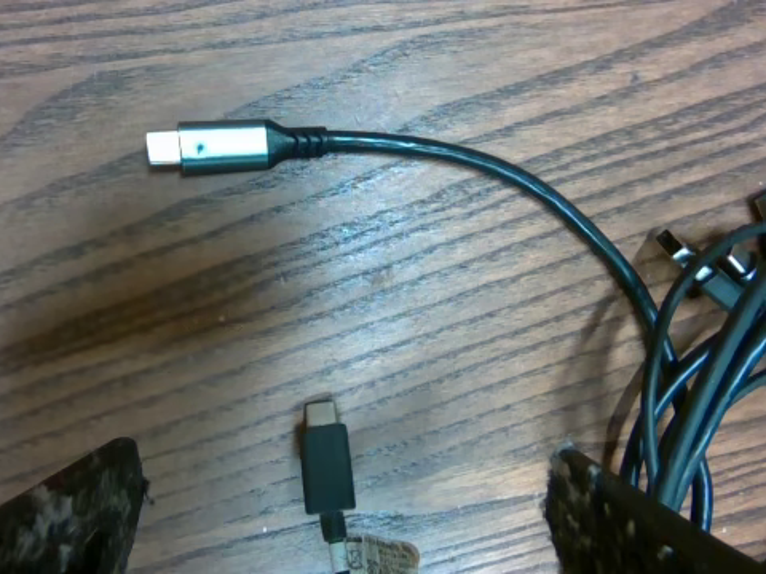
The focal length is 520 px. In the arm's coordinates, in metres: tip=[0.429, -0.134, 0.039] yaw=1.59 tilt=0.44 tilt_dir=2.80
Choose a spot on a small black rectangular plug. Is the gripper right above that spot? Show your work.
Small black rectangular plug: at (326, 463)
Where the gripper would land: (322, 409)
Gap right in the image ≈ 0.001 m
Gap up in the image ≈ -0.011 m
Image right, in the arm's axes = (cos(yaw), sin(yaw)) = (cos(1.59), sin(1.59)) = (-0.019, 1.000)
Image up, in the arm's axes = (-sin(yaw), cos(yaw)) = (-1.000, -0.019)
Move = gap right × image right + gap up × image up = 0.001 × (-0.019, 1.000) + (-0.011) × (-1.000, -0.019) = (0.011, 0.001) m
Target = tip + move = (0.429, -0.134) + (0.011, 0.001) = (0.440, -0.133) m
Distance to move = √(0.011² + 0.001²) = 0.011 m
Lined up (within 0.02 m)? 0.011 < 0.02, so yes
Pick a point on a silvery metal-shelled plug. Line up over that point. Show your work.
Silvery metal-shelled plug: at (211, 147)
Where the gripper would land: (322, 409)
Gap right in the image ≈ -0.027 m
Gap up in the image ≈ 0.066 m
Image right, in the arm's axes = (cos(yaw), sin(yaw)) = (cos(1.59), sin(1.59)) = (-0.019, 1.000)
Image up, in the arm's axes = (-sin(yaw), cos(yaw)) = (-1.000, -0.019)
Move = gap right × image right + gap up × image up = -0.027 × (-0.019, 1.000) + 0.066 × (-1.000, -0.019) = (-0.065, -0.028) m
Target = tip + move = (0.429, -0.134) + (-0.065, -0.028) = (0.364, -0.162) m
Distance to move = √((-0.065)² + (-0.028)²) = 0.071 m
Lined up already (within 0.02 m)? 0.071 ≥ 0.02, so no
